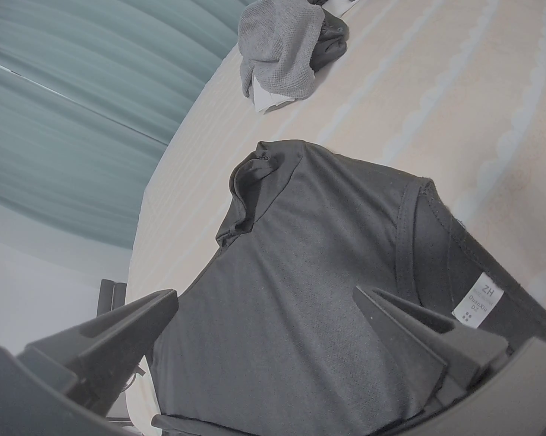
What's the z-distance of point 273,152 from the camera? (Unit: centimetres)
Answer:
About 24.1 centimetres.
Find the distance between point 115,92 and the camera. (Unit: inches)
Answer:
About 36.0 inches.
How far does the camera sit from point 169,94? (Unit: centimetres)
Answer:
About 107.4 centimetres.
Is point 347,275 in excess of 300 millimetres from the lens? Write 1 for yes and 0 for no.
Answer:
0
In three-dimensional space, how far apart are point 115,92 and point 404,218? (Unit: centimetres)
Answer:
About 167.1 centimetres.
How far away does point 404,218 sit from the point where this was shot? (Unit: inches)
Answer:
About 4.7 inches.
